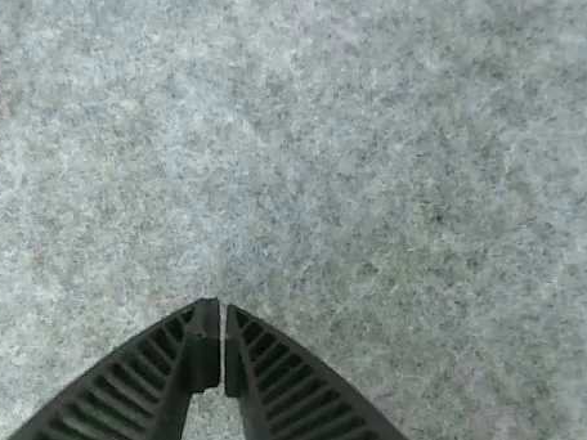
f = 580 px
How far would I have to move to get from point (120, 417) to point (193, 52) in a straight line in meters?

0.092

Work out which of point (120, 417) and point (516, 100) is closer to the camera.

point (120, 417)

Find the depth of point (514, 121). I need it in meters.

0.143

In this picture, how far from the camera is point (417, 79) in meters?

0.145

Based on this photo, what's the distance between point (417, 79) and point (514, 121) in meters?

0.025

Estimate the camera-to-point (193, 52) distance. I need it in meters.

0.147

